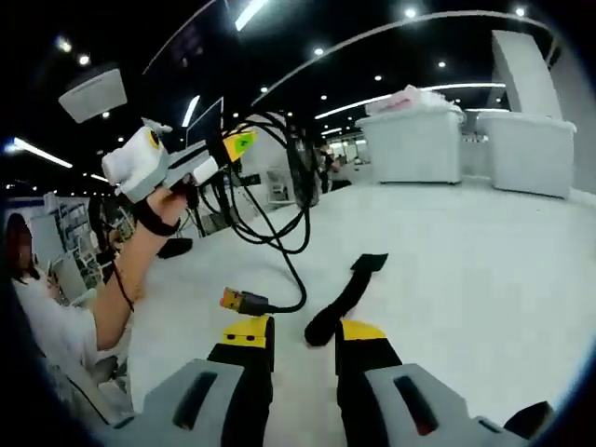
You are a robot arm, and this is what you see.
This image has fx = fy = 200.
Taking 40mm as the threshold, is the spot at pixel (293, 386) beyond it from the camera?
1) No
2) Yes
2) Yes

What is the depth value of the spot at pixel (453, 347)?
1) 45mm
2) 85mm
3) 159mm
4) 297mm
2) 85mm

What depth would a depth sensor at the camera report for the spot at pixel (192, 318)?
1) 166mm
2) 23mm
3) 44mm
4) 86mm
1) 166mm

